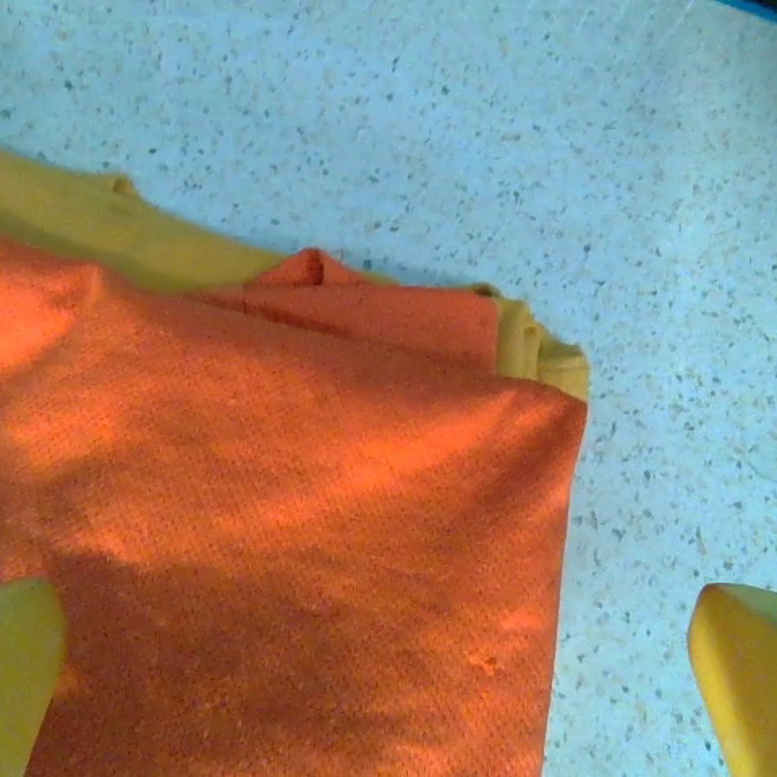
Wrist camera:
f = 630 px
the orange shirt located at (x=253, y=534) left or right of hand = Left.
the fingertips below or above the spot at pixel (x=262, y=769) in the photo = Above.
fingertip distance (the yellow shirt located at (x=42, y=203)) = 16.2 centimetres.
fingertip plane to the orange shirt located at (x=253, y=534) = 3.9 centimetres.
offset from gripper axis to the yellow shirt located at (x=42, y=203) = Left 10.0 centimetres and up 3.7 centimetres.
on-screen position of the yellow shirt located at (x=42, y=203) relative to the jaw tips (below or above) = Above.
